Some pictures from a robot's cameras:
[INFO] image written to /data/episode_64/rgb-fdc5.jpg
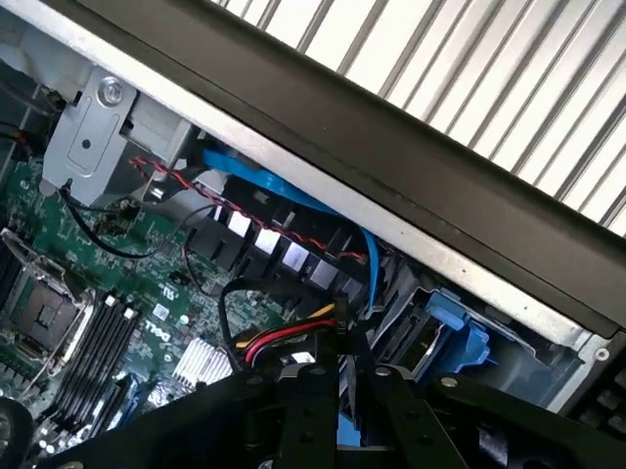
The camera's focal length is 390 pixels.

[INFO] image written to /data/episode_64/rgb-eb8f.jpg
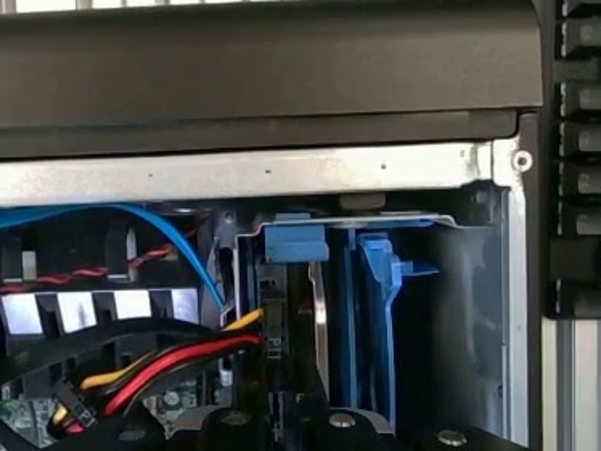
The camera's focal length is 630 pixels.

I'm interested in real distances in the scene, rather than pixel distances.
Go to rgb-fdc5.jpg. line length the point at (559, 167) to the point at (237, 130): 27 centimeters.
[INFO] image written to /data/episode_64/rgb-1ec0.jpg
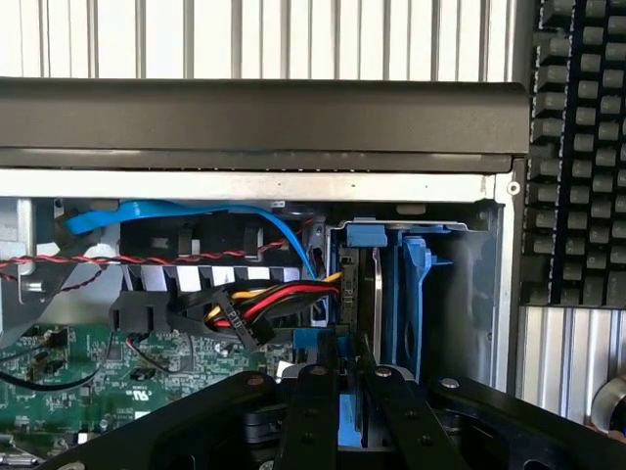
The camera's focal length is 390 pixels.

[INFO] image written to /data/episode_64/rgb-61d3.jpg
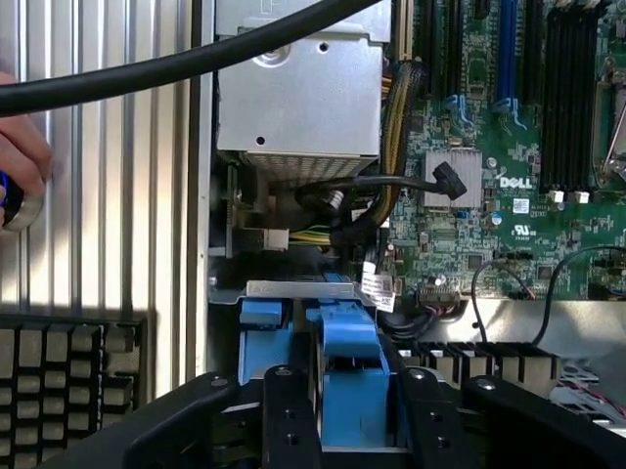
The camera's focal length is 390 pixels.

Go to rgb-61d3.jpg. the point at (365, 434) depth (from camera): 11 centimeters.
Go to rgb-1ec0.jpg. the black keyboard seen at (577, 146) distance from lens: 28 centimeters.
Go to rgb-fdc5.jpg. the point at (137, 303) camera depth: 35 centimeters.
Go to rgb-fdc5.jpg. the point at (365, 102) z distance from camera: 15 centimeters.
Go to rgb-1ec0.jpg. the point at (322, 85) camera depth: 15 centimeters.
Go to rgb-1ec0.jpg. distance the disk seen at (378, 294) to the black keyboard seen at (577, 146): 22 centimeters.
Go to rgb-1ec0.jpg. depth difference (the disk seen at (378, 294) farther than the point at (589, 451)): 10 centimeters.
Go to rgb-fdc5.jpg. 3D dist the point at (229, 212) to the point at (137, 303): 17 centimeters.
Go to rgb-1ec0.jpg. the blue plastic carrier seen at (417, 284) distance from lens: 19 centimeters.
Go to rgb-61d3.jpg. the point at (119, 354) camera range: 29 centimeters.
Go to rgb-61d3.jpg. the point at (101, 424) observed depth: 28 centimeters.
